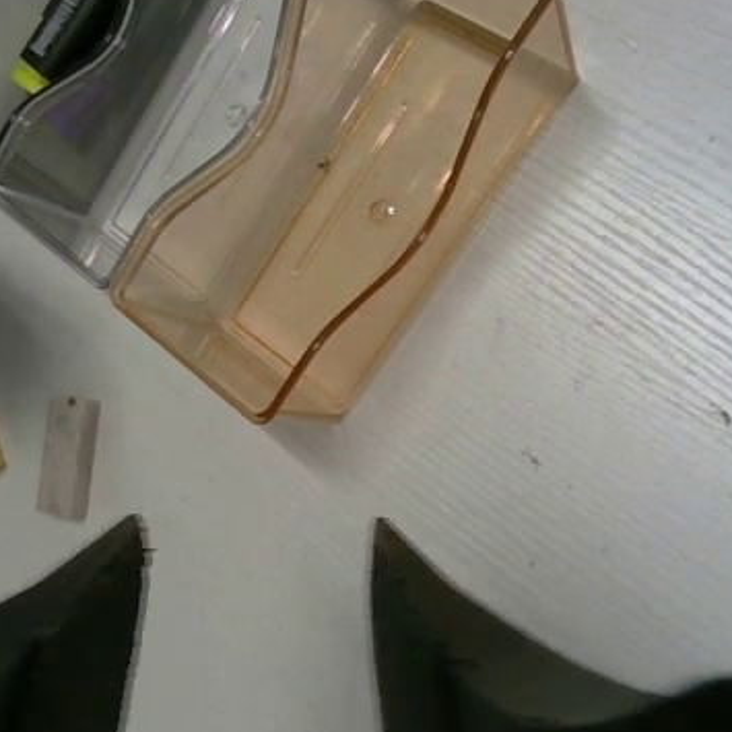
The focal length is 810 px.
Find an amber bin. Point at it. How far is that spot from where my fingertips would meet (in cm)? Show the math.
Where the fingertips would meet: at (257, 535), depth ≈ 14.9 cm
Amber bin: at (279, 273), depth ≈ 33.0 cm
Forward = object depth - fingertip depth = 33.0 - 14.9 = 18.1 cm
Right of the fingertips ≈ 0.1 cm
Down from the fingertips ≈ -8.7 cm
Total distance = √(forward² + right² + down²) = √(18.1² + 0.1² + (-8.7)²) = 20.1 cm
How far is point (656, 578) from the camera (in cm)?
26.3
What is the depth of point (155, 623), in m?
0.348
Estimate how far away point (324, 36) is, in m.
0.325
